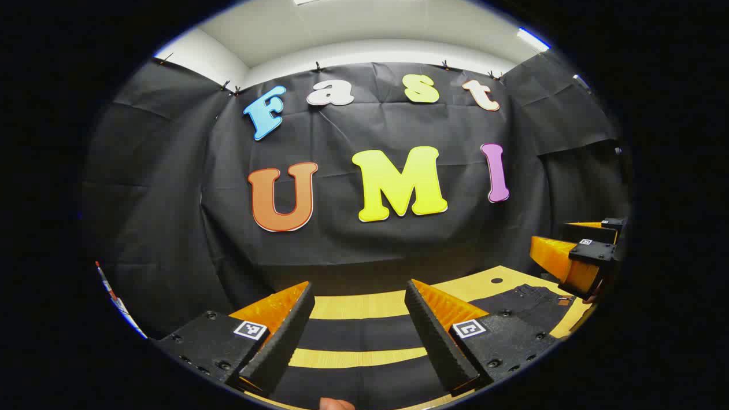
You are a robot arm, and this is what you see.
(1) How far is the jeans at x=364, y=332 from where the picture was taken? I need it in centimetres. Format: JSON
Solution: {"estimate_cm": 38.6}
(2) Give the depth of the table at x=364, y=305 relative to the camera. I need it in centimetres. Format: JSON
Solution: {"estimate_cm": 57.7}
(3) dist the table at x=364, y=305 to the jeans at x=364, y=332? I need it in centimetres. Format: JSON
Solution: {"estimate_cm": 19.3}
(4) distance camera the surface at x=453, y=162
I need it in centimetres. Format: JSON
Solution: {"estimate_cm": 75.6}
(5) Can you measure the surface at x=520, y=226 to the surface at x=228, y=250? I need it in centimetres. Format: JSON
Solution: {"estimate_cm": 150.7}
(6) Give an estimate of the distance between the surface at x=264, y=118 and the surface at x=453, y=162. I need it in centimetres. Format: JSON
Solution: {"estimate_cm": 95.9}
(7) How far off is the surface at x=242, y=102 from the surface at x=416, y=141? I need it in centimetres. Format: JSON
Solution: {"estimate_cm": 101.6}
